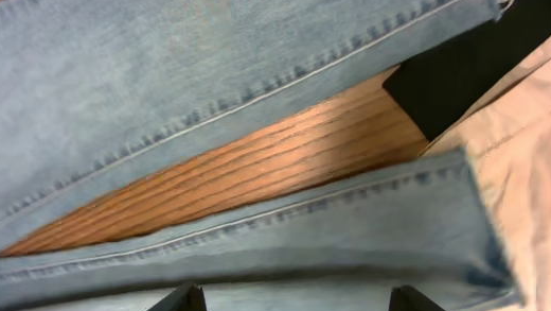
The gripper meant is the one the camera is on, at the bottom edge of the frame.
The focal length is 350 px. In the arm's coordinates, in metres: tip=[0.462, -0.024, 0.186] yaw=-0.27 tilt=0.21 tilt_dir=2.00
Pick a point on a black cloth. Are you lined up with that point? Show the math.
Black cloth: at (439, 82)
Spot straight below the gripper: (329, 155)
Gap right in the image ~ 0.077 m
Gap up in the image ~ 0.058 m
Image right, in the arm's axes = (cos(yaw), sin(yaw)) = (cos(-0.27), sin(-0.27)) = (0.964, -0.267)
Image up, in the arm's axes = (-sin(yaw), cos(yaw)) = (0.267, 0.964)
Move = gap right * image right + gap up * image up = 0.077 * (0.964, -0.267) + 0.058 * (0.267, 0.964) = (0.090, 0.035) m
Target = tip + move = (0.462, -0.024) + (0.090, 0.035) = (0.552, 0.011) m
Distance to move = sqrt(0.090**2 + 0.035**2) = 0.097 m
Lined up (within 0.02 m)? 0.097 >= 0.02, so no
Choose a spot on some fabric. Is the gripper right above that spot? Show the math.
Fabric: at (549, 139)
Spot straight below the gripper: (329, 155)
Gap right in the image ~ 0.149 m
Gap up in the image ~ 0.021 m
Image right, in the arm's axes = (cos(yaw), sin(yaw)) = (cos(-0.27), sin(-0.27)) = (0.964, -0.267)
Image up, in the arm's axes = (-sin(yaw), cos(yaw)) = (0.267, 0.964)
Move = gap right * image right + gap up * image up = 0.149 * (0.964, -0.267) + 0.021 * (0.267, 0.964) = (0.149, -0.020) m
Target = tip + move = (0.462, -0.024) + (0.149, -0.020) = (0.611, -0.044) m
Distance to move = sqrt(0.149**2 + (-0.020)**2) = 0.150 m
Lined up (within 0.02 m)? 0.150 >= 0.02, so no
